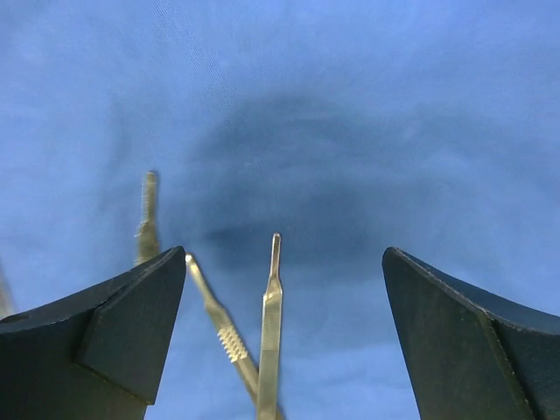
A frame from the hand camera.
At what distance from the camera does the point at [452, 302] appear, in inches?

3.5 in.

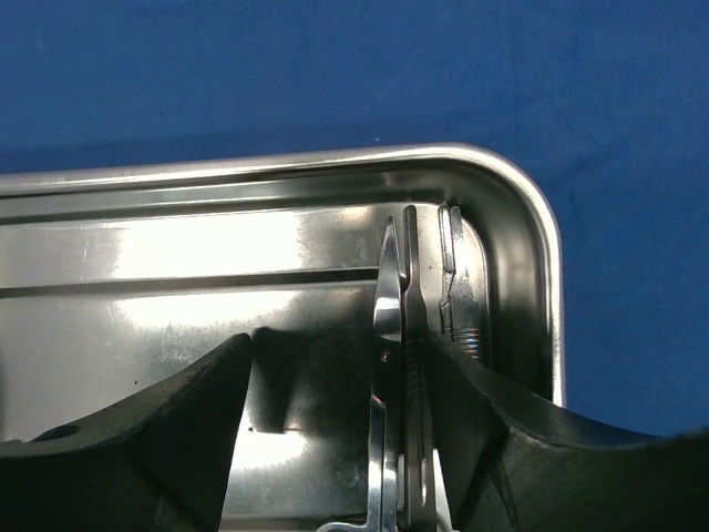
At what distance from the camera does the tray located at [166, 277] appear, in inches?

6.2 in.

